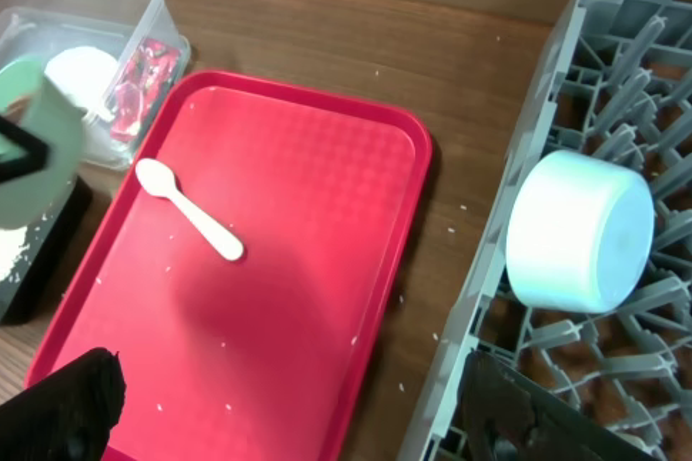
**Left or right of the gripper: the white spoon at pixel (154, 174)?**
Left, as far as I can tell.

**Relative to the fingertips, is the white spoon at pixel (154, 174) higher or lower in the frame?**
The white spoon at pixel (154, 174) is higher in the frame.

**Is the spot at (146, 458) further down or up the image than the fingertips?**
The spot at (146, 458) is further down in the image.

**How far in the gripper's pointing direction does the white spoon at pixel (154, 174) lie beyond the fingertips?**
I'd say 0.39 m.

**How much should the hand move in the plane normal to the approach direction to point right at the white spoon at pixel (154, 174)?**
Go 0.15 m to the left and 0.11 m down.

